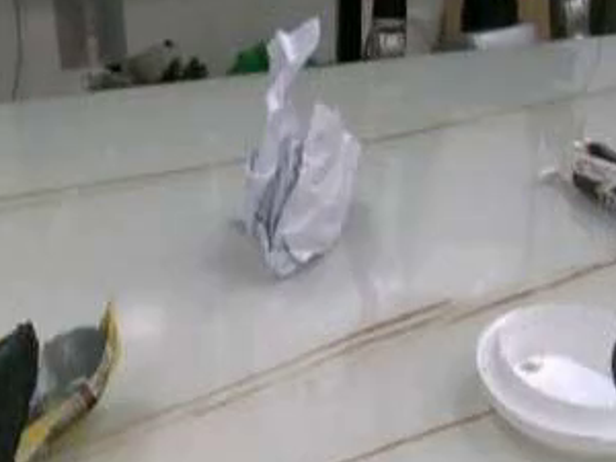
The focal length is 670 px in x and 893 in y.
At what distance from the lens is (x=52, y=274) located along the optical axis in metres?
0.484

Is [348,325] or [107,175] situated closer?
[348,325]

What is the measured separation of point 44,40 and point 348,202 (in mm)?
2249

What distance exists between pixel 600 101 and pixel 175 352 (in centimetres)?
56.0

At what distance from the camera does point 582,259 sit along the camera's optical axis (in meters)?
0.463

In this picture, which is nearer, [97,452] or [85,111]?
[97,452]

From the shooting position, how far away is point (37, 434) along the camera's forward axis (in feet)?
0.938

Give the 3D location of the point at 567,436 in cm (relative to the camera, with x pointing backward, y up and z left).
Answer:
(-30.4, -7.0, -11.7)

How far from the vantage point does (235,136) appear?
73.1 cm

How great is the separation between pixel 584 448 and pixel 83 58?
190.7 cm

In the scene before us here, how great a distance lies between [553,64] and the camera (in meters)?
0.907

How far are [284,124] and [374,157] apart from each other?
24.6 cm

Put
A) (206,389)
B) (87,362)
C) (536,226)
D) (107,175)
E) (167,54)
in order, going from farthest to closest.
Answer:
1. (167,54)
2. (107,175)
3. (536,226)
4. (206,389)
5. (87,362)

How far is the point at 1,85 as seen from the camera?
2453mm

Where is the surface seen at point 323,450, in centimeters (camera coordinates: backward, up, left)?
(-31.6, -7.9, -0.7)

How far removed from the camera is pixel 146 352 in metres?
0.392

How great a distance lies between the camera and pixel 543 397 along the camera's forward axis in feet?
1.037

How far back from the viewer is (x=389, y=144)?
685 millimetres

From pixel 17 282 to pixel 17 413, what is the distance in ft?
1.332

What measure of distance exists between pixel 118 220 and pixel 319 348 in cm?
24.8

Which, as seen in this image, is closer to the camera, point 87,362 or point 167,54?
point 87,362

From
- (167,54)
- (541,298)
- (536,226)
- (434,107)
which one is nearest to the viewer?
(541,298)

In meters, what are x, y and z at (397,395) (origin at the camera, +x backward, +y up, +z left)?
(-0.351, -0.065, -0.047)
